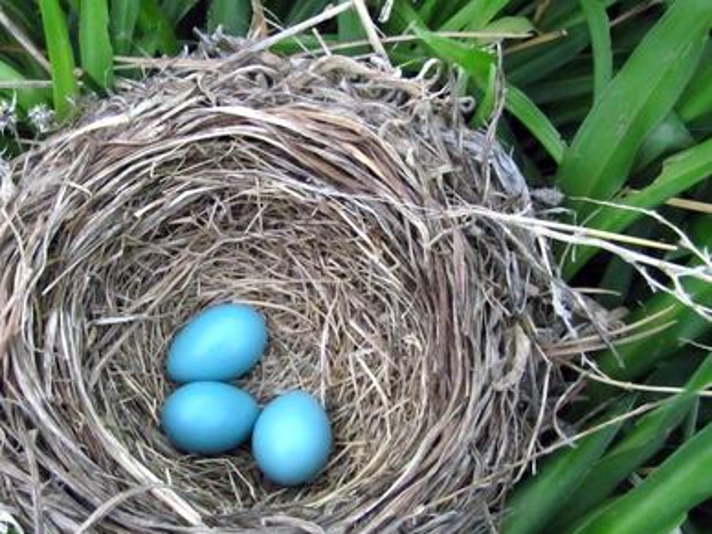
1. From where this photo was taken, how far away is the egg cluster? (in millimeters) Leave out the unit.
463
2. Range to the blue egg near (217, 344)? (in millimeters) Leave out the unit.
470
3. Taking depth into account, what's the distance between the blue egg near (217, 344) and the egg cluster near (232, 406)? (in millimeters) Leave out the unit.
18
4. What's the straight distance from the spot at pixel (158, 89) over to the spot at pixel (331, 46)? (in millimeters) Leave out the unit.
45
5. For this image, is the spot at pixel (158, 89) less than 600 millimetres away from the camera? Reply YES or NO.
YES
6. Guess how far the spot at pixel (331, 46) is from the lens. (in millimeters) Leave out the unit.
440
7. From the camera's point of view, is the spot at pixel (298, 48) more than 300 millimetres away? Reply YES or NO.
YES
